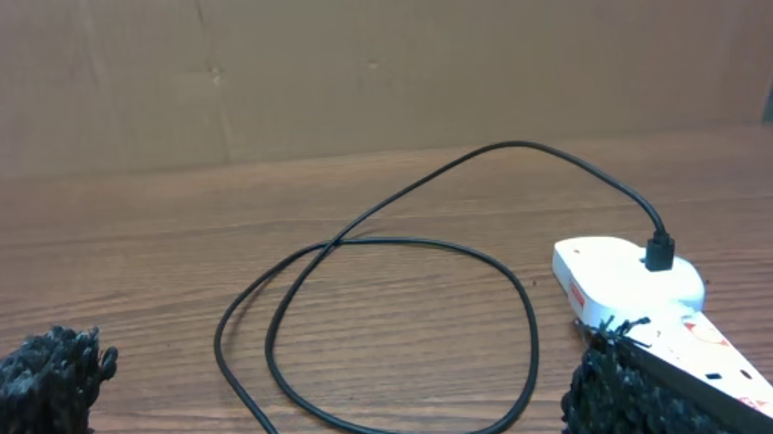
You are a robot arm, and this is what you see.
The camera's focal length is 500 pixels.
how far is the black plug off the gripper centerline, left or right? right: 18.6 cm
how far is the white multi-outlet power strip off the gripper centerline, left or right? right: 16.0 cm
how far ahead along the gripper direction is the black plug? about 17.4 cm
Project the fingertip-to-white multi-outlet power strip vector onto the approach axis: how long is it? about 16.4 cm
